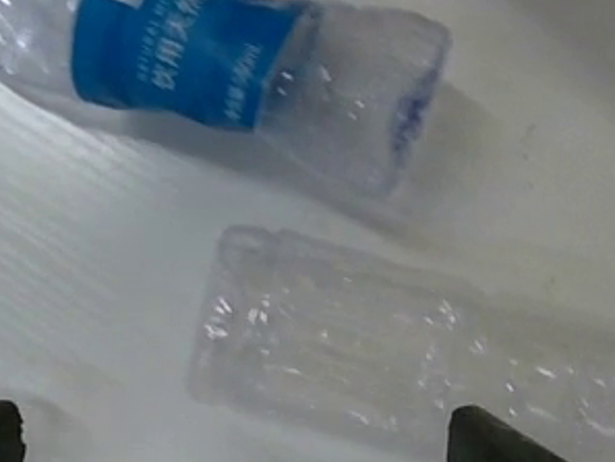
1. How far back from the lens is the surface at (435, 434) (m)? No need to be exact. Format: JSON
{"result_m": 0.31}
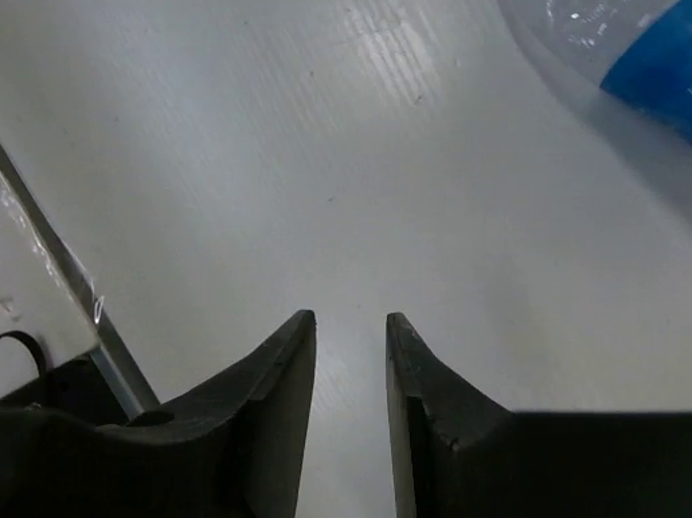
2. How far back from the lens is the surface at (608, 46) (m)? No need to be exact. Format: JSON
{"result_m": 0.19}
